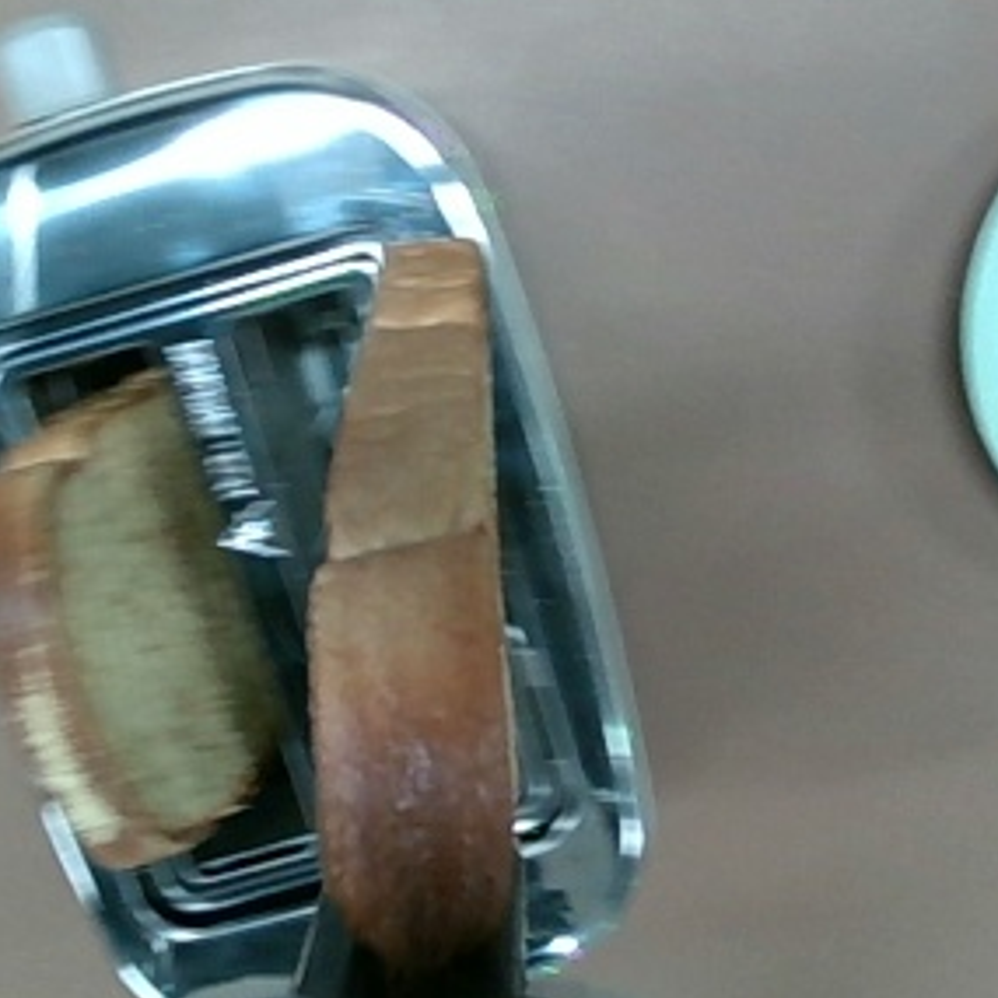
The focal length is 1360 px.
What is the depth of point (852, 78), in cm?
49.3
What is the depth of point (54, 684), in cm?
28.6
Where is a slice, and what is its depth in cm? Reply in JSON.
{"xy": [113, 604], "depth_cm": 31.0}
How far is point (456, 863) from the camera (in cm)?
12.8
